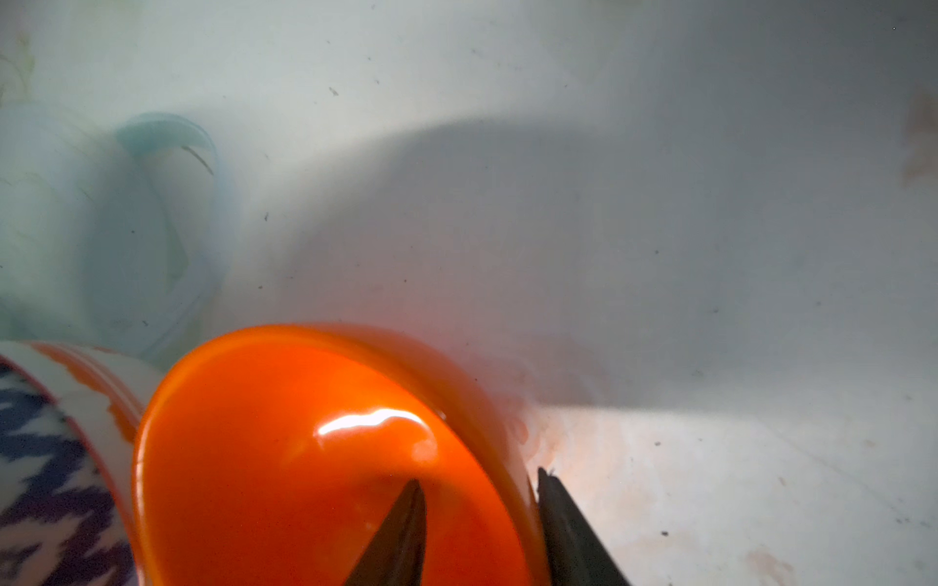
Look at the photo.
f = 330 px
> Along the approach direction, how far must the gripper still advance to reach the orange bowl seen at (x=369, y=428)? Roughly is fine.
0.02 metres
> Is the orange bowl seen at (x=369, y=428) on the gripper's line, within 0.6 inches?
no
